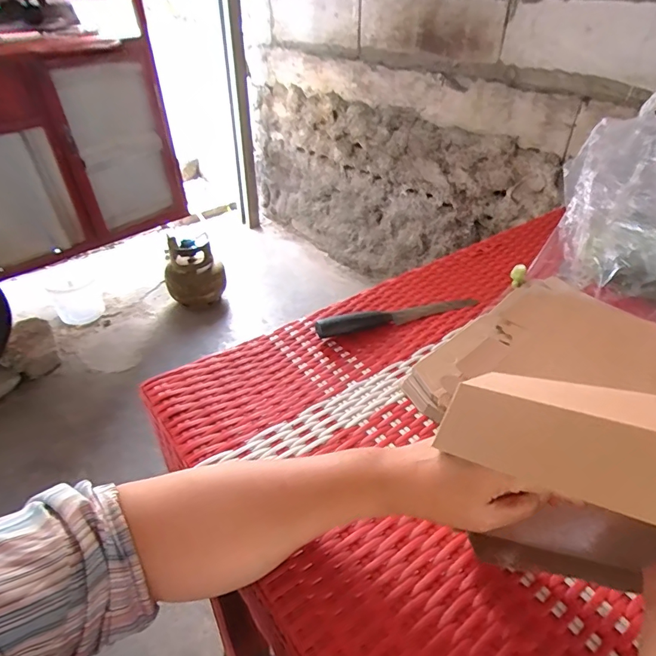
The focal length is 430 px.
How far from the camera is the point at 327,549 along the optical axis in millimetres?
353

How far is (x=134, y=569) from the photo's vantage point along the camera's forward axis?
0.303 m

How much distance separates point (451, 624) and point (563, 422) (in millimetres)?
173

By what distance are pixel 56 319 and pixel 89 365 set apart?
343 millimetres

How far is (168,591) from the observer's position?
314 mm

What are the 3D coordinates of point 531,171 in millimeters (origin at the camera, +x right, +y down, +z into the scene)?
(626, -483, 1332)

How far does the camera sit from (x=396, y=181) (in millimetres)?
1783

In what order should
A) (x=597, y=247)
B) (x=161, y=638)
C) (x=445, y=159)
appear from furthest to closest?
1. (x=445, y=159)
2. (x=161, y=638)
3. (x=597, y=247)

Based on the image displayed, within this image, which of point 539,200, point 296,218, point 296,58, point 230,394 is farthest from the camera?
point 296,218

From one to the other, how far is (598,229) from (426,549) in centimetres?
54.8

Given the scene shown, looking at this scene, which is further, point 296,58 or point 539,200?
point 296,58

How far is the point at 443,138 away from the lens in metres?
1.527

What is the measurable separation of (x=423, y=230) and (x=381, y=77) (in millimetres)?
607

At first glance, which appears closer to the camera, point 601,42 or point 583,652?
point 583,652

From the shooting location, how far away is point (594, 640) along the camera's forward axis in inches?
12.16

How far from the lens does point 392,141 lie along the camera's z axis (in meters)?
1.737

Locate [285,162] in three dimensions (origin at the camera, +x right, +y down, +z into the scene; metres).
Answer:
(-0.226, -0.891, 2.326)

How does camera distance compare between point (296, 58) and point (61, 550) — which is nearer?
point (61, 550)

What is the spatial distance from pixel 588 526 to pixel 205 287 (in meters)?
1.661

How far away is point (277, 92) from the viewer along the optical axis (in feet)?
7.571

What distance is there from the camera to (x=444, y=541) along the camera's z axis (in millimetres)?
363

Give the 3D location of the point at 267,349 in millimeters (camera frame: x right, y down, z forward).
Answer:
(-76, 27, 544)

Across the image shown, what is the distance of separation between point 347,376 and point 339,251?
177.1cm
